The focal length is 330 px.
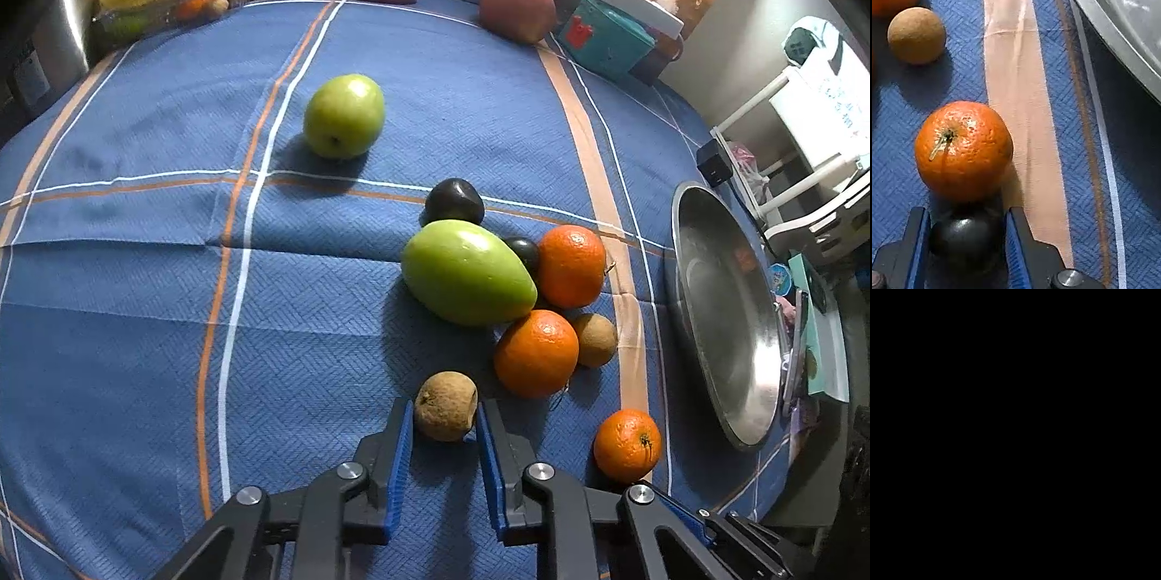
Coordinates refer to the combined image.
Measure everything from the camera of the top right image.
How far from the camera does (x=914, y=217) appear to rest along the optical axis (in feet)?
0.36

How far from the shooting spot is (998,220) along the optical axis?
4.76 inches

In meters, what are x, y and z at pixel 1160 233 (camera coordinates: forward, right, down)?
(0.127, 0.062, 0.038)

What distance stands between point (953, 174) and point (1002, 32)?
0.07 meters

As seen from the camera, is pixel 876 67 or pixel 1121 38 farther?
pixel 876 67

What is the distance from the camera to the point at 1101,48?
14.2 centimetres

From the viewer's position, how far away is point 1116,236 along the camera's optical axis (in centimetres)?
12.7

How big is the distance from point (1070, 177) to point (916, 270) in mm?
73

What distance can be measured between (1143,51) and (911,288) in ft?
0.43

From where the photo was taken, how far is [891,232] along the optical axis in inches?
5.13

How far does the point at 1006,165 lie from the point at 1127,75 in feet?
0.23

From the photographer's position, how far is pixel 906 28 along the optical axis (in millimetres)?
125

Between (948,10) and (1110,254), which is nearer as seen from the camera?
(1110,254)

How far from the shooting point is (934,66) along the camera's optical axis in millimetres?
143

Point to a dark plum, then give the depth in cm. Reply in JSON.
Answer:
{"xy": [966, 242], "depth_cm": 11.1}

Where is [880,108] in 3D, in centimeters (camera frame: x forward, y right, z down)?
(14.0, -6.2, -1.6)

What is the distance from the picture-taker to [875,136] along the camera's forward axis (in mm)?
138
